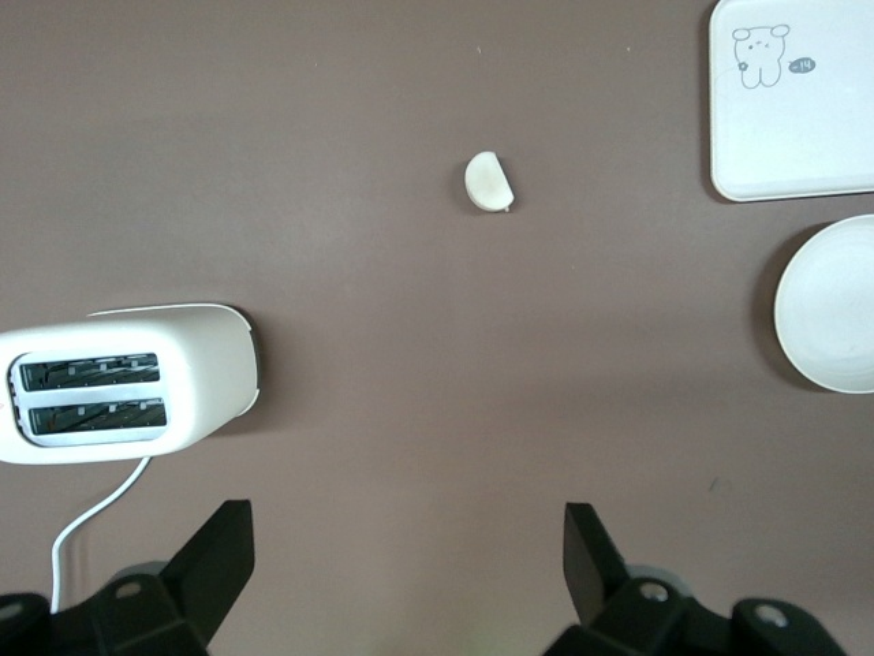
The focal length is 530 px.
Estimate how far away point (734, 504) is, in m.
0.64
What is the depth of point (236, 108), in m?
0.59
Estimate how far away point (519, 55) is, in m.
0.58
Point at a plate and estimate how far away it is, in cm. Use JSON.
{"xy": [824, 304], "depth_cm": 60.6}
